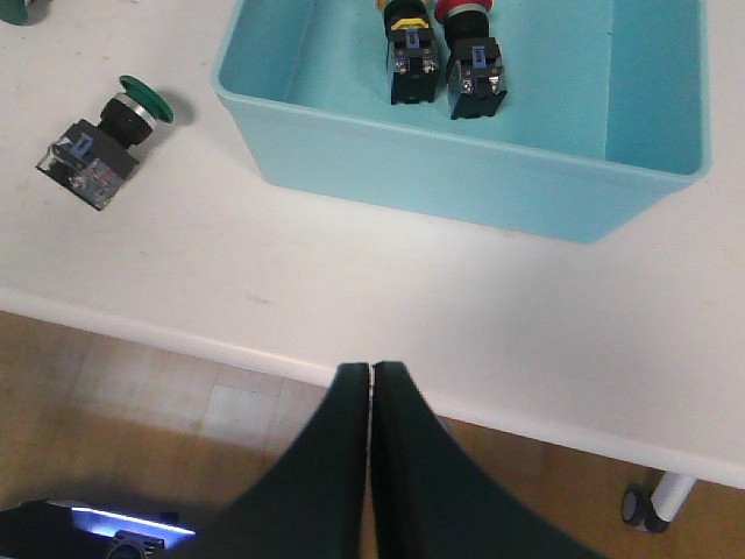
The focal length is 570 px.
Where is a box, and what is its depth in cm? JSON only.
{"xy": [598, 133], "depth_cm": 39.9}
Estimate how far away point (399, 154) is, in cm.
30.8
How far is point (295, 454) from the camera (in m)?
0.079
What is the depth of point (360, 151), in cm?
31.5
